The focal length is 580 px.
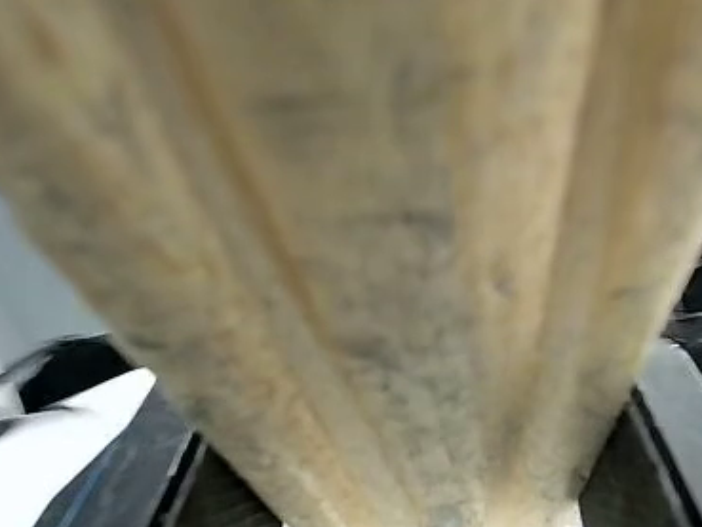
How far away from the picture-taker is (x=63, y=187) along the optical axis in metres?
0.047

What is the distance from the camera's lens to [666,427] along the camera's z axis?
2.17 inches

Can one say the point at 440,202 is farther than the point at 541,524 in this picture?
No

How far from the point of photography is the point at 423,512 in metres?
0.070

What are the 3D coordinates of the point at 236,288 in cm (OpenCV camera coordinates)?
(-1.0, 0.2, 5.5)

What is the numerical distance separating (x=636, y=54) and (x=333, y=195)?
26mm

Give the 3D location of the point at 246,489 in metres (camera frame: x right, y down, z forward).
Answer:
(-0.012, 0.026, 0.068)

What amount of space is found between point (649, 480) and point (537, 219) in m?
0.030

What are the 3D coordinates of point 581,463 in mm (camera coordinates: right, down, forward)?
(27, 24, 65)

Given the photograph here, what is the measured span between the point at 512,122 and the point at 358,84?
0.012 metres

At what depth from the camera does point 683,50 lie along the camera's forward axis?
0.130ft

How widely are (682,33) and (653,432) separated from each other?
3.8cm

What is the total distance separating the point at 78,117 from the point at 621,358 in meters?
0.051

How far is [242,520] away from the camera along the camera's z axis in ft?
0.221

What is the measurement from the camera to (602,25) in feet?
0.132

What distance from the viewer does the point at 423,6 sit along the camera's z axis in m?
0.038

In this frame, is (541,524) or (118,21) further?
(541,524)

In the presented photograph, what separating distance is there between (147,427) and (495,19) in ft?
0.181

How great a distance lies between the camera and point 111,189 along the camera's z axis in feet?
0.157

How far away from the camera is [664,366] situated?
62mm
